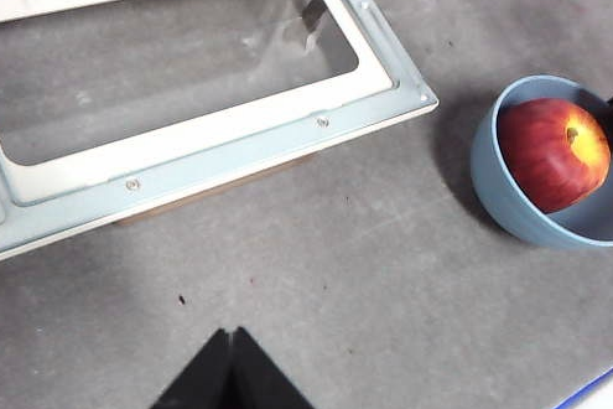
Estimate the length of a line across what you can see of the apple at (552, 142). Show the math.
True size: about 7.0 cm
Opposite edges: (538, 100), (573, 203)
Size in pixels = sqrt((573 - 538)^2 + (203 - 100)^2) = 109 px
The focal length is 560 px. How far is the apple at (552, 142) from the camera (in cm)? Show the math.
Depth = focal length * true size / size in pixels = 560 * 7.0 / 109 = 36.0 cm
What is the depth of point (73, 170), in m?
0.28
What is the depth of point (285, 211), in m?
0.36
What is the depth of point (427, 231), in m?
0.38
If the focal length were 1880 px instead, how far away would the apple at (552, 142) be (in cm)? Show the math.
Depth = focal length * true size / size in pixels = 1880 * 7.0 / 109 = 120.7 cm
